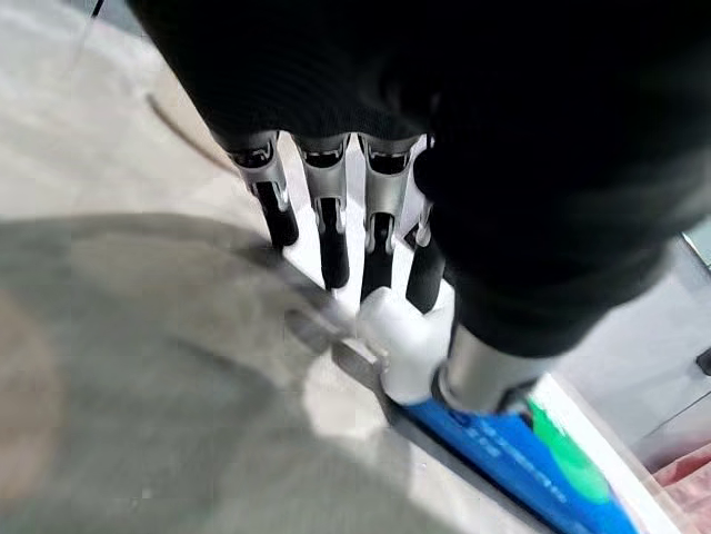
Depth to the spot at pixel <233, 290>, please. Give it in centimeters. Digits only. 13.1
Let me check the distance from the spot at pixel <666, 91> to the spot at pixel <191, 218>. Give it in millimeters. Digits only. 145
